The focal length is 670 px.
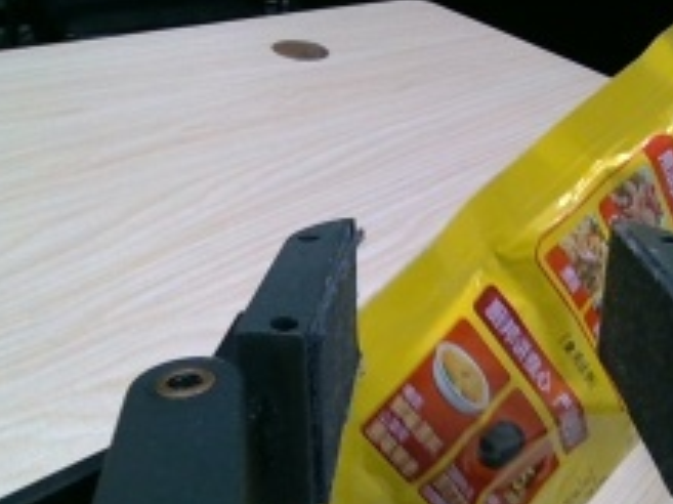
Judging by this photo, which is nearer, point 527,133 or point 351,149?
point 351,149

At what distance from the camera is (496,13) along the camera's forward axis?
1382mm

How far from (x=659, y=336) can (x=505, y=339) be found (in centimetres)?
3.7

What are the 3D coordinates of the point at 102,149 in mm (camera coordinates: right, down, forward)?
(-137, -61, 428)

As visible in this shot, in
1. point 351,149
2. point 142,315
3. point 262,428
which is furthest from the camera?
point 351,149

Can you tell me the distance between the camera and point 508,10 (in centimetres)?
135.5

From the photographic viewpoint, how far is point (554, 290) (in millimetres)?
115

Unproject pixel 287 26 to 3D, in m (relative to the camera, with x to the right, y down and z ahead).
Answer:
(-0.043, -0.212, 0.649)

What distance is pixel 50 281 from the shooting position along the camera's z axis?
0.33 meters

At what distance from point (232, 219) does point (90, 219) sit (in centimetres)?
7.0

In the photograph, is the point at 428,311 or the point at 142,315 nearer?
the point at 428,311

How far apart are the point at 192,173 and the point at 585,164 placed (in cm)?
33.1

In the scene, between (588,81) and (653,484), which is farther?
(588,81)

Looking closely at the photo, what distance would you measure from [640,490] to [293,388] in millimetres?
224

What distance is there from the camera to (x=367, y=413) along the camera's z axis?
0.384ft

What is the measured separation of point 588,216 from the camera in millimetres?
112

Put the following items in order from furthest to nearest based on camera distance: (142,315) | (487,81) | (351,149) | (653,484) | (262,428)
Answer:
(487,81), (351,149), (142,315), (653,484), (262,428)

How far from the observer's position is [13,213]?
366 millimetres

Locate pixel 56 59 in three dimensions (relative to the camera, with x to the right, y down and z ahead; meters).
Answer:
(-0.200, -0.140, 0.528)

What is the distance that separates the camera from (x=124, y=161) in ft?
1.37

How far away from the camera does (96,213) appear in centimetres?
37.2

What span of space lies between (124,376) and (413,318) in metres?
0.19

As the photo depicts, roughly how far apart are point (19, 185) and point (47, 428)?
0.573 ft
